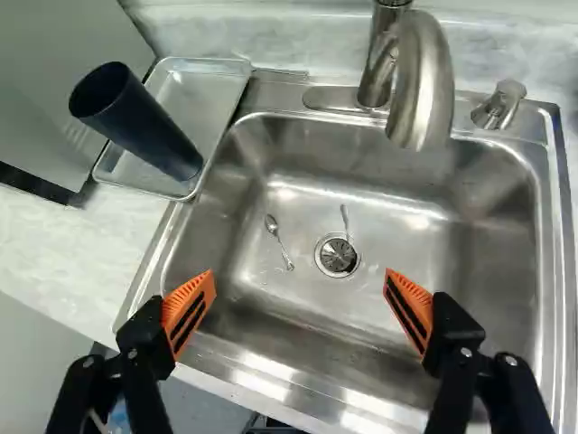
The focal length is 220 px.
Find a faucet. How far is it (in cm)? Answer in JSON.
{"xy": [408, 42], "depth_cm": 17.0}
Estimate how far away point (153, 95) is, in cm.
48.3
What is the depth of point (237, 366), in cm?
30.0
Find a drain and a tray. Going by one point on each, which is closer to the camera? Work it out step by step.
Drain: pixel (338, 258), depth ≈ 54.1 cm
Tray: pixel (200, 90), depth ≈ 47.6 cm
Depths: 47.6 < 54.1
Closer: tray
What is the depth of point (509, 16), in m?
0.302
